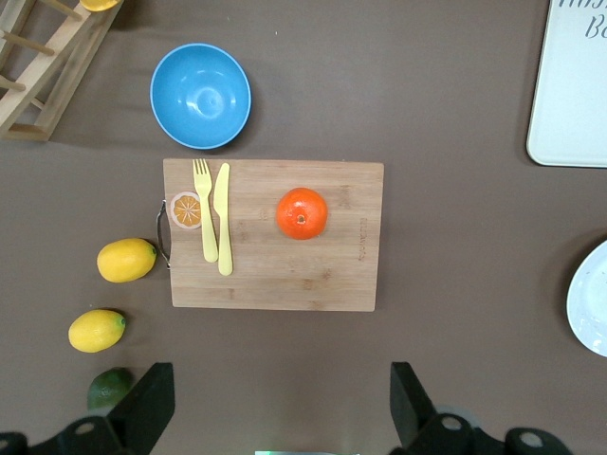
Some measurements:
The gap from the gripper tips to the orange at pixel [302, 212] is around 35.2 centimetres.
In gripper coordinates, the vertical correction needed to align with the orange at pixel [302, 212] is 5.8 centimetres up.
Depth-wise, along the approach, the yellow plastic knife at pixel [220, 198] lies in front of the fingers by 39.9 centimetres.
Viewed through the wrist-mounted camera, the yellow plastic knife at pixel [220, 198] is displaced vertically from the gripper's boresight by 7.7 centimetres up.
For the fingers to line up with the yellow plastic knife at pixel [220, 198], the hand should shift 12.0 centimetres to the left.
